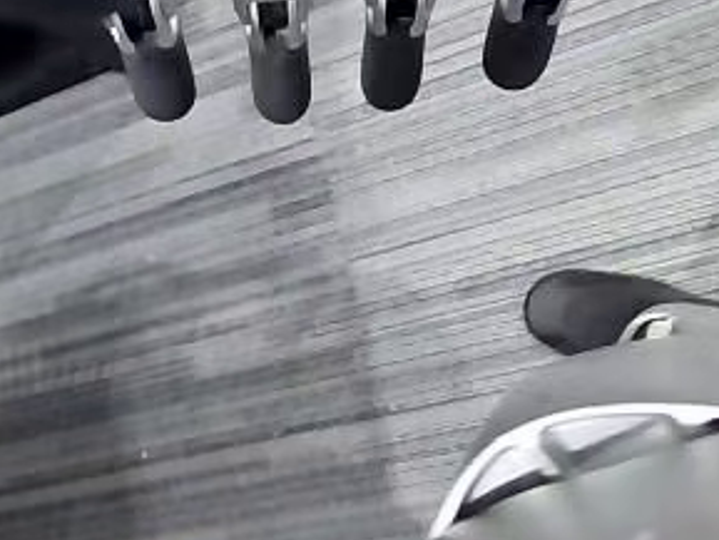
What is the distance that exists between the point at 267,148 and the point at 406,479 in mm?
306

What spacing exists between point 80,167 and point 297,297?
0.254 m

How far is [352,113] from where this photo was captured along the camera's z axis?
64.9 cm

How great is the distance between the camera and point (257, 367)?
2.152ft

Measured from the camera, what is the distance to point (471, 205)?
633mm

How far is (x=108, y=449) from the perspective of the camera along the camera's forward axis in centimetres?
67.7

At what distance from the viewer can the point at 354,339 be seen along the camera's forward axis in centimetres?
64.2

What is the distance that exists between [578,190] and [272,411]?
12.16 inches

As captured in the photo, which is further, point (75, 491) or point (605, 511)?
point (75, 491)

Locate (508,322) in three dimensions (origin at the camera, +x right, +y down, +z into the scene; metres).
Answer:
(0.115, 0.040, 0.620)

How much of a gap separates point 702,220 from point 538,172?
119 millimetres

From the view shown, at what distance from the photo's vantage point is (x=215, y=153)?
2.224ft

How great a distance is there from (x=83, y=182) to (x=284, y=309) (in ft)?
0.786

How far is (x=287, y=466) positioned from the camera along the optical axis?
2.117 ft

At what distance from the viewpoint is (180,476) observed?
66.0cm

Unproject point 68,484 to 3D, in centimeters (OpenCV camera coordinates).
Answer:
(-27.2, 20.0, 68.3)

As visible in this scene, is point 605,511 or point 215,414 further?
point 215,414

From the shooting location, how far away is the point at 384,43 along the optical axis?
17.4 cm

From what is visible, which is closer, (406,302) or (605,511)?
(605,511)

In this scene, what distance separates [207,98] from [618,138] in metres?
0.351

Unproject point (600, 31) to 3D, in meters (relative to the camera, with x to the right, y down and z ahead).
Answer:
(0.186, -0.188, 0.610)
